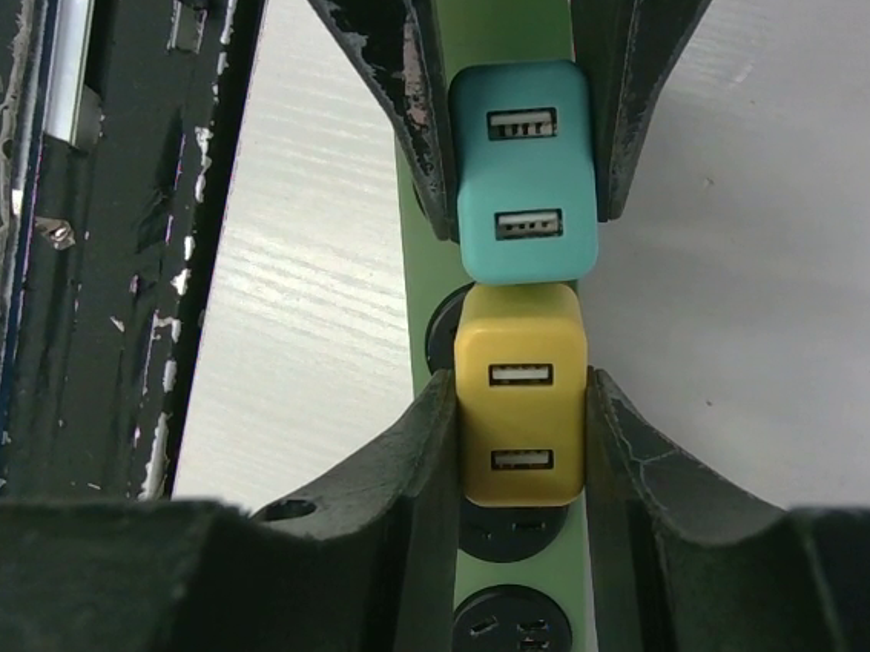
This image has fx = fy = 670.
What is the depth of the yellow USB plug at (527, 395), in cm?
12.9
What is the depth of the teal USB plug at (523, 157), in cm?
12.2
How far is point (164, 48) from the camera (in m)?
0.216
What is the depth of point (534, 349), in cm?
12.7
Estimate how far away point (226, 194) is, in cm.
22.2
